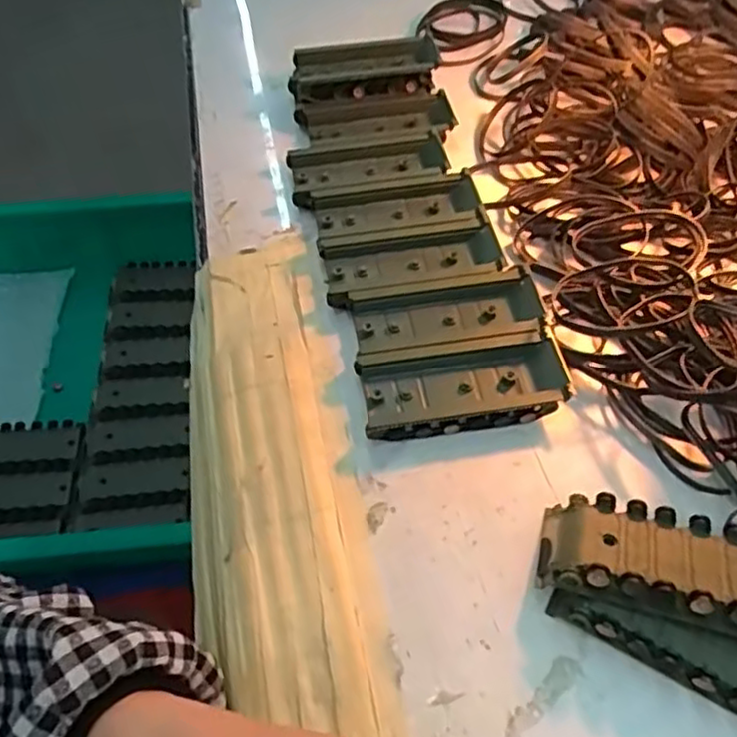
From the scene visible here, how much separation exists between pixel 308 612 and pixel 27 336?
0.509m

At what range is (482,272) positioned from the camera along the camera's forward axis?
376 mm

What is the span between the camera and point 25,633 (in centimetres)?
22.0

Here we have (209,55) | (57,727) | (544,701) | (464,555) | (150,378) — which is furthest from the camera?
(150,378)

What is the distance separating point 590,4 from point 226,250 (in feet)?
1.184

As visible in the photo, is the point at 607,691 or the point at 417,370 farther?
the point at 417,370

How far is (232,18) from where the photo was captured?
0.561 m

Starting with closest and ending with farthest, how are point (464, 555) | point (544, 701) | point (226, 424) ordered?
point (544, 701), point (464, 555), point (226, 424)

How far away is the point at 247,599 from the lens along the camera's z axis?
28.1cm

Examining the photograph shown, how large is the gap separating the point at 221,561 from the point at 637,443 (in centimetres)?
19.9

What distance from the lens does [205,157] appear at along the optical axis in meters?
0.470

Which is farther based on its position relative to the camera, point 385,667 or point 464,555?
point 464,555

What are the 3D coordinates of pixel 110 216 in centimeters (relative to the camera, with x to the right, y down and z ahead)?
(-25.3, -14.9, 67.2)

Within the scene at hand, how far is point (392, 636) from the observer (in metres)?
0.275

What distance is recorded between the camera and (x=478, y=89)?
0.500 meters

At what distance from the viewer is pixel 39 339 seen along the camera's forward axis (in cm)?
66.0

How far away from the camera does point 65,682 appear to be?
0.202 meters

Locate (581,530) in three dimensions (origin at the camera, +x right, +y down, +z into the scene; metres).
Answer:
(0.088, 0.067, 0.282)

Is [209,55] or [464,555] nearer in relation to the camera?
[464,555]

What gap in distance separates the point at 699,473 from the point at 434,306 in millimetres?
152

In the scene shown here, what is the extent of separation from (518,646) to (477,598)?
0.079 ft

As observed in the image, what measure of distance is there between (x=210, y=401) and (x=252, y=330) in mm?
47

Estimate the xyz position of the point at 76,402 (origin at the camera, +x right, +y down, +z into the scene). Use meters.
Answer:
(-0.265, 0.031, 0.623)
